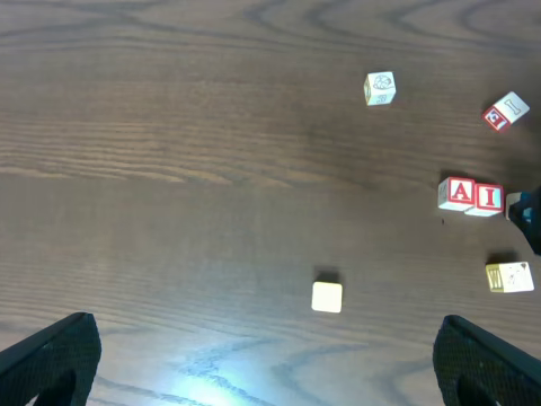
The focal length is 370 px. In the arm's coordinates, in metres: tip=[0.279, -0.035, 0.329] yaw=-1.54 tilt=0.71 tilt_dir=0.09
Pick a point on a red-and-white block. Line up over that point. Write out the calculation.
Red-and-white block: pixel (457, 187)
Spot straight below the gripper: (277, 307)
Gap right in the image ≈ 0.202 m
Gap up in the image ≈ 0.130 m
Image right, in the arm's axes = (cos(yaw), sin(yaw)) = (cos(-1.54), sin(-1.54)) = (0.031, -1.000)
Image up, in the arm's axes = (-sin(yaw), cos(yaw)) = (1.000, 0.031)
Move = gap right × image right + gap up × image up = 0.202 × (0.031, -1.000) + 0.130 × (1.000, 0.031) = (0.136, -0.198) m
Target = tip + move = (0.279, -0.035) + (0.136, -0.198) = (0.415, -0.233) m
Length of the move = √(0.136² + (-0.198)²) = 0.240 m
Lined up before moving (within 0.02 m)? 0.240 ≥ 0.02, so no
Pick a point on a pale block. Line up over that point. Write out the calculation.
Pale block: pixel (510, 275)
Spot straight below the gripper: (277, 307)
Gap right in the image ≈ 0.246 m
Gap up in the image ≈ 0.033 m
Image right, in the arm's axes = (cos(yaw), sin(yaw)) = (cos(-1.54), sin(-1.54)) = (0.031, -1.000)
Image up, in the arm's axes = (-sin(yaw), cos(yaw)) = (1.000, 0.031)
Move = gap right × image right + gap up × image up = 0.246 × (0.031, -1.000) + 0.033 × (1.000, 0.031) = (0.041, -0.245) m
Target = tip + move = (0.279, -0.035) + (0.041, -0.245) = (0.320, -0.280) m
Length of the move = √(0.041² + (-0.245)²) = 0.248 m
Lined up before moving (within 0.02 m)? 0.248 ≥ 0.02, so no
